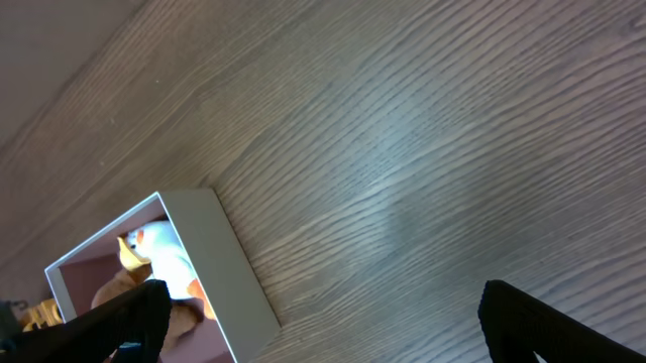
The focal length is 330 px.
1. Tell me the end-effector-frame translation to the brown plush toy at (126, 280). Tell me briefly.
It's 9.0 inches left, 7.7 inches down and 8.9 inches forward.
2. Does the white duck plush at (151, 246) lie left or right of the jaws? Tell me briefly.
Going by the photo, left.
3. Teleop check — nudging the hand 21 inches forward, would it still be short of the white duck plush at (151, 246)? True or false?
False.
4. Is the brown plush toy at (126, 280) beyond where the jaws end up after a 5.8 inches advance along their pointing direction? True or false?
True.
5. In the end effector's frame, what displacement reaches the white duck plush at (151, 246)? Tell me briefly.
You'd move 7.6 inches left, 6.0 inches down and 9.2 inches forward.
